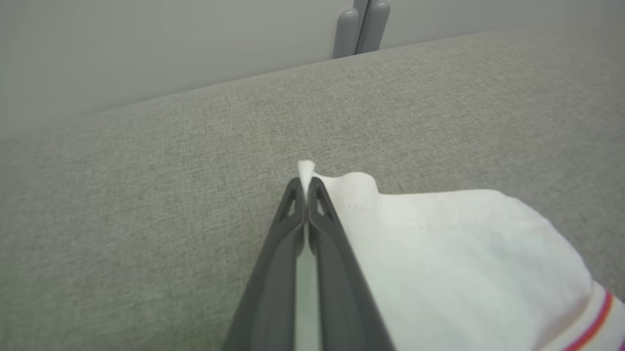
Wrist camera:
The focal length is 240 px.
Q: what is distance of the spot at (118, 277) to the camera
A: Maybe 9.9 centimeters.
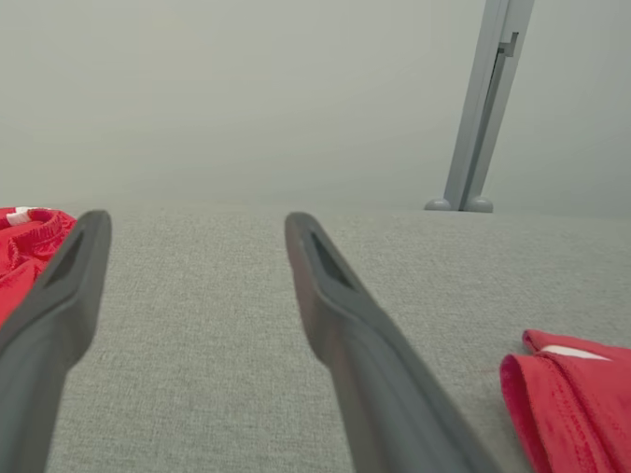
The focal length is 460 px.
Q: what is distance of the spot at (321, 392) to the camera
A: Maybe 27.2 centimeters.
